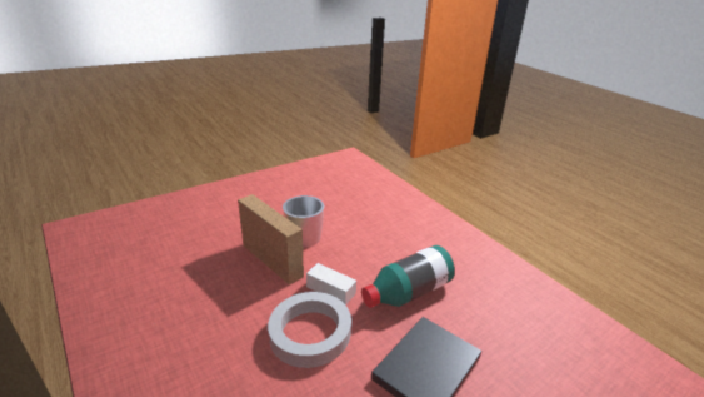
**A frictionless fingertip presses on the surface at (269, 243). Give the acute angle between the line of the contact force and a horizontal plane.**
0°

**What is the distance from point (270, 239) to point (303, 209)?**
13 cm

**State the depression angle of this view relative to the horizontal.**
32°

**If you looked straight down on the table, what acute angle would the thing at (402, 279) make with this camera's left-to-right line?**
32°

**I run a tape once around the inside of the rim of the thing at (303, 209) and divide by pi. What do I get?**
6 cm

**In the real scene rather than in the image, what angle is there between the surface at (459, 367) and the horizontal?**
1°

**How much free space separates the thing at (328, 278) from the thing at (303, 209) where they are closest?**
7 cm

